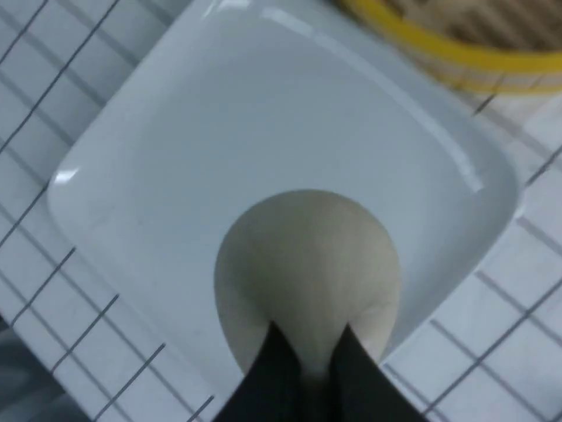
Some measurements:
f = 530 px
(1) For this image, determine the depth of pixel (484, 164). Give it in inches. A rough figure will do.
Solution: 12
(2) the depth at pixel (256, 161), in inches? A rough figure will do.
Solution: 14
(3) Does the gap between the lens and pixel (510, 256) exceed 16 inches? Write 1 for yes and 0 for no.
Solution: 0
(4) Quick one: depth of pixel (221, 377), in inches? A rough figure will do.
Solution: 13
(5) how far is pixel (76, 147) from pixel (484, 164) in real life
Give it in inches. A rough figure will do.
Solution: 10
